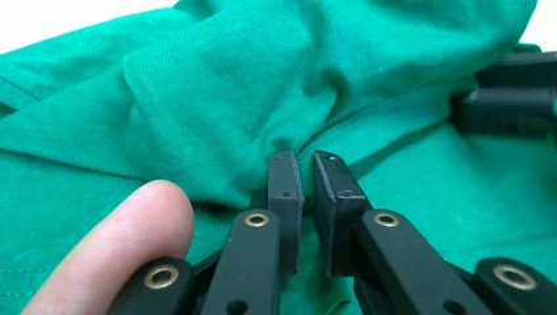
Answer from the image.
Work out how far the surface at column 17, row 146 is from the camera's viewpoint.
~93 mm
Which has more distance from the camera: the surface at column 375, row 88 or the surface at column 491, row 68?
The surface at column 491, row 68
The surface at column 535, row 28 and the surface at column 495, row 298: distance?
~298 mm
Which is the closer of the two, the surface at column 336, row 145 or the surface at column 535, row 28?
The surface at column 336, row 145
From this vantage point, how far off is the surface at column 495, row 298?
~51 mm
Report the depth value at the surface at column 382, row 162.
~121 mm
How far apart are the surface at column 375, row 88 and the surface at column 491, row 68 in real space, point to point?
~80 mm
